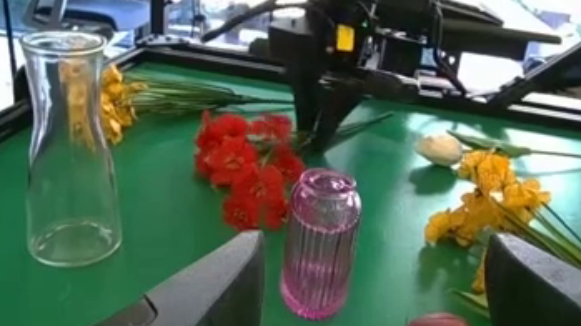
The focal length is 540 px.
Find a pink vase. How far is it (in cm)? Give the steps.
Pixel: (323, 246)
Edges: (284, 239), (355, 250)
Apparent size = √((355 − 284)² + (250 − 239)²) = 72 px
Physical size ≈ 4.2 cm
Distance = focal length × physical size ÷ apparent size = 540 × 4.2 ÷ 72 = 31.5 cm
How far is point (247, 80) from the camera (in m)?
0.751
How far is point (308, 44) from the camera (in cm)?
48.6
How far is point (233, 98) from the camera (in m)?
0.641
